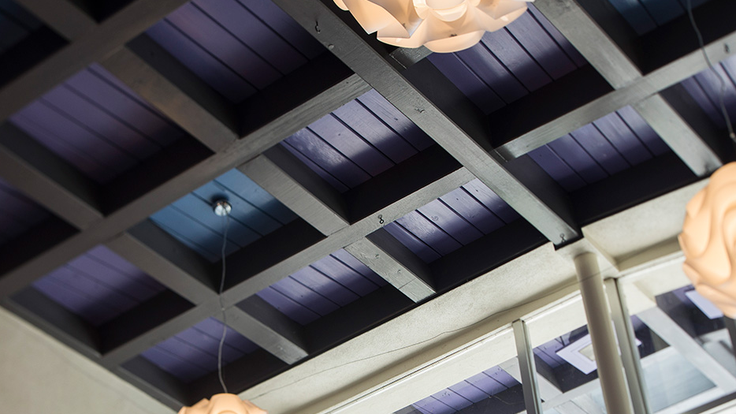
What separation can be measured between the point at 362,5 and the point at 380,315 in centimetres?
377

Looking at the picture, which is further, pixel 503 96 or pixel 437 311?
pixel 437 311

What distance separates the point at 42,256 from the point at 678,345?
3655 millimetres

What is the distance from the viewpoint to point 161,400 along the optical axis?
6837 mm

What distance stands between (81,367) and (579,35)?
12.4 ft

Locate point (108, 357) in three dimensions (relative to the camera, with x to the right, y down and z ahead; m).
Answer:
(-1.64, 0.96, 6.36)

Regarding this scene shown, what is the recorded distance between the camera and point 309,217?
5.45m

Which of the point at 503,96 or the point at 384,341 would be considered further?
the point at 384,341

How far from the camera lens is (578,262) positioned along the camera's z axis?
5.82 m

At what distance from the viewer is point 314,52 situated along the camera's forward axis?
4.81 m

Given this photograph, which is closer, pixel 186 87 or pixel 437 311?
pixel 186 87

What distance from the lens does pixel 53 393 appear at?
6.13 m

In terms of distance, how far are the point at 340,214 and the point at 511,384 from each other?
168 centimetres

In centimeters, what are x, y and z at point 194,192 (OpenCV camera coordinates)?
(-96, -7, 557)

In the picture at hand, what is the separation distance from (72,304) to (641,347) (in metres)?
3.51

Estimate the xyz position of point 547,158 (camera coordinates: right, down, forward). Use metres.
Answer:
(1.00, -0.27, 5.52)

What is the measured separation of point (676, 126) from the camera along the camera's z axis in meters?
5.04

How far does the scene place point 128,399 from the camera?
21.9 feet

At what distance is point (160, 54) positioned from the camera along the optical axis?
186 inches

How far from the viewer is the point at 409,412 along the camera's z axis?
260 inches

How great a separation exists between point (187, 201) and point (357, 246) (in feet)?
3.21
